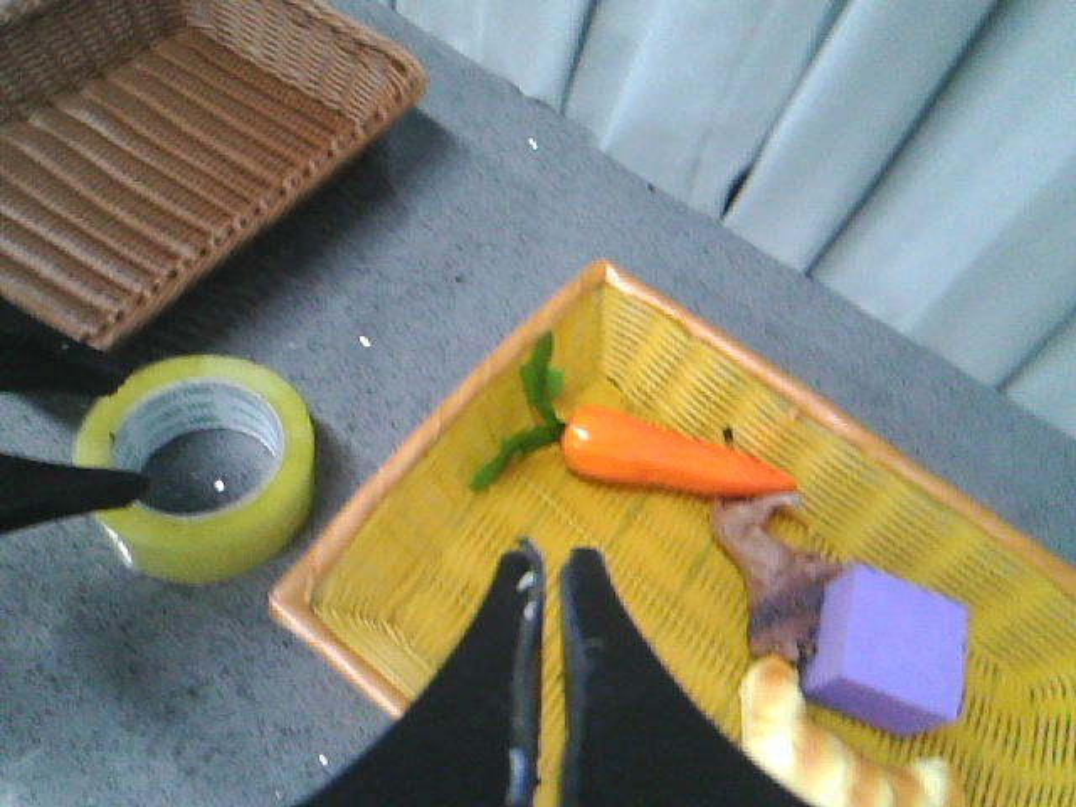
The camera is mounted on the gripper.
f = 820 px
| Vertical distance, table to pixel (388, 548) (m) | 0.04 |
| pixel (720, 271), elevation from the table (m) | 0.00 |
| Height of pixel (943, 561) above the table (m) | 0.04 |
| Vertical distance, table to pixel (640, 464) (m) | 0.04 |
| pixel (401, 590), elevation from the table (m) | 0.02 |
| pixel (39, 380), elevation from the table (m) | 0.13 |
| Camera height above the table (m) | 0.43 |
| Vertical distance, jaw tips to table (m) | 0.32 |
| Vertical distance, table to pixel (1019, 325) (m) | 0.06 |
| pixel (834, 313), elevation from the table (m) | 0.00 |
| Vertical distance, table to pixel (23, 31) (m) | 0.05 |
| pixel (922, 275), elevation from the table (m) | 0.05 |
